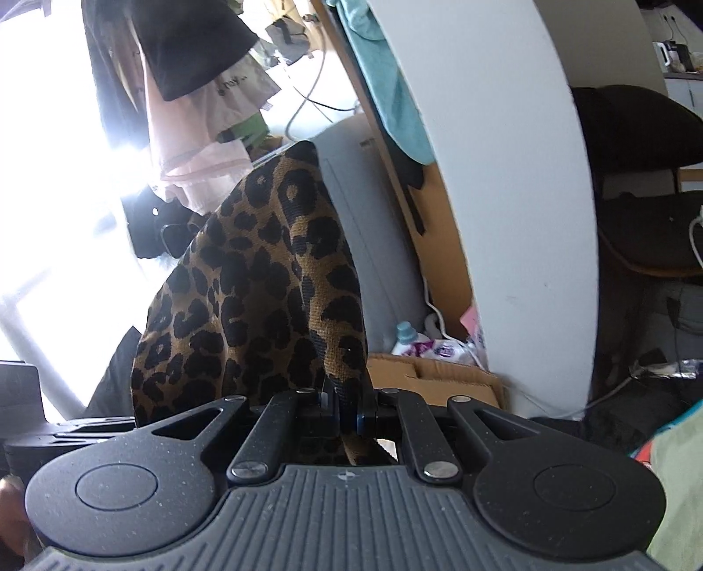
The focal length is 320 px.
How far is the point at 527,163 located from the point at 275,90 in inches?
26.54

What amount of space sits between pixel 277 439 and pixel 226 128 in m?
0.839

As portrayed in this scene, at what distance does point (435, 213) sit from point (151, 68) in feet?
2.743

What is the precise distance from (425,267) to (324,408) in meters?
0.914

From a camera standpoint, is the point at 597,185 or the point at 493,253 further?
the point at 597,185

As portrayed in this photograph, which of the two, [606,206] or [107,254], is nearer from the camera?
[606,206]

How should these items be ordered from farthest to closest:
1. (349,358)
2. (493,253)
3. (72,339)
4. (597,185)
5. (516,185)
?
1. (72,339)
2. (597,185)
3. (493,253)
4. (516,185)
5. (349,358)

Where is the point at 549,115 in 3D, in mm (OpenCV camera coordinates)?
(277, -255, 341)

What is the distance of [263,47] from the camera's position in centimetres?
73.7

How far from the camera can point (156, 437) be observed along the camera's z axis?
0.204 ft

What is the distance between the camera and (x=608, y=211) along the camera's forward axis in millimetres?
679

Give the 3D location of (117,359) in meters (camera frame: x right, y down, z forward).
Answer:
(-0.812, 0.209, 0.944)

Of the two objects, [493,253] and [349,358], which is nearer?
[349,358]

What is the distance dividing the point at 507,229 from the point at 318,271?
0.471 metres

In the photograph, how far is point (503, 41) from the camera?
30.5cm

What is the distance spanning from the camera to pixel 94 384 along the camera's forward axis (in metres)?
0.960

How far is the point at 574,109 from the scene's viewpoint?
31.4 centimetres

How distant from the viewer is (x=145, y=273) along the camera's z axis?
1.135 m

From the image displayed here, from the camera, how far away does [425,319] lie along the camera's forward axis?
3.483 ft

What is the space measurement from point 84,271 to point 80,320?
186 millimetres

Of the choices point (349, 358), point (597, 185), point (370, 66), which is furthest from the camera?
point (597, 185)

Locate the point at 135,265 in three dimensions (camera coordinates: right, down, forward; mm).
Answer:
(-847, -137, 1113)

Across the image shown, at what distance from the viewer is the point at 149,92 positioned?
0.567 metres
